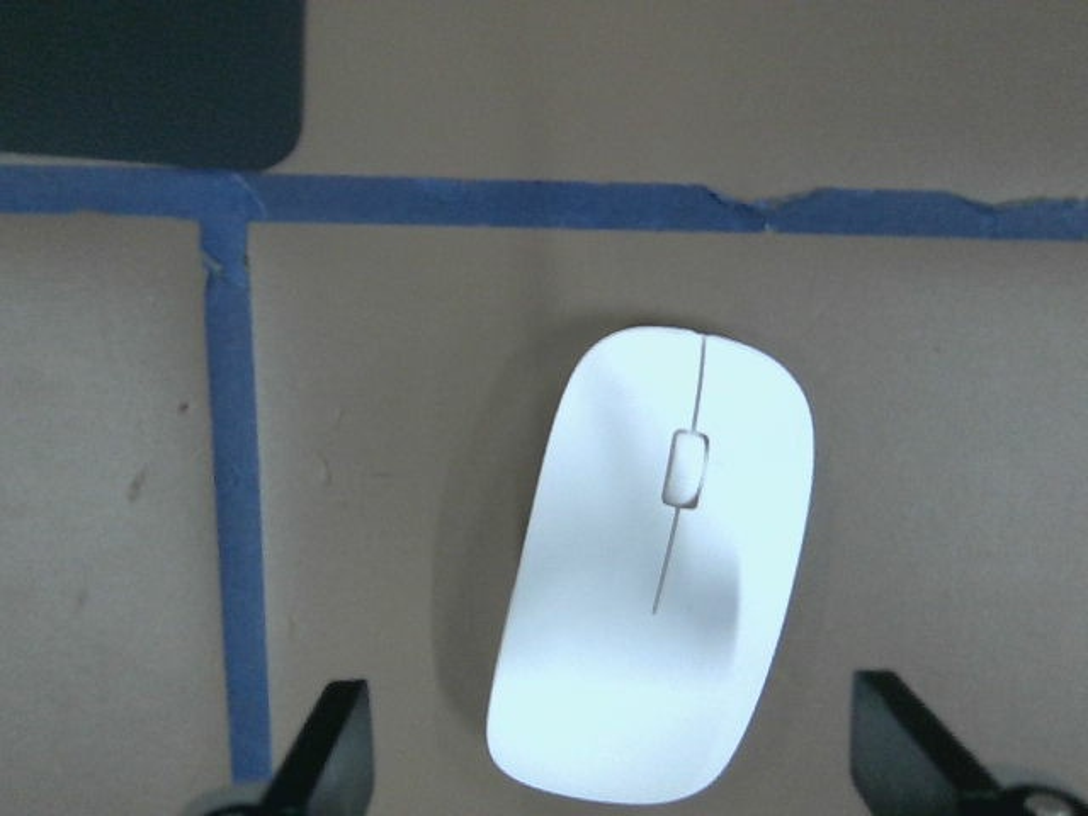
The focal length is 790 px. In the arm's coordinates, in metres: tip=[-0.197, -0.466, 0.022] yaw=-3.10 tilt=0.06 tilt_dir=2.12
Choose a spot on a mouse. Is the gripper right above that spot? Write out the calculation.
Mouse: pixel (670, 510)
Going straight down, the gripper lands at: (604, 683)
Error right in the image: about 0.014 m
Error up in the image: about 0.037 m
Image right, in the arm's axes = (cos(yaw), sin(yaw)) = (cos(-3.10), sin(-3.10)) = (-0.999, -0.042)
Image up, in the arm's axes = (-sin(yaw), cos(yaw)) = (0.042, -0.999)
Move = error right * image right + error up * image up = 0.014 * (-0.999, -0.042) + 0.037 * (0.042, -0.999) = (-0.012, -0.038) m
New position = tip + move = (-0.197, -0.466) + (-0.012, -0.038) = (-0.209, -0.504) m
Length of the move = sqrt((-0.012)^2 + (-0.038)^2) = 0.040 m
Lined up (within 0.02 m)? 0.040 >= 0.02, so no
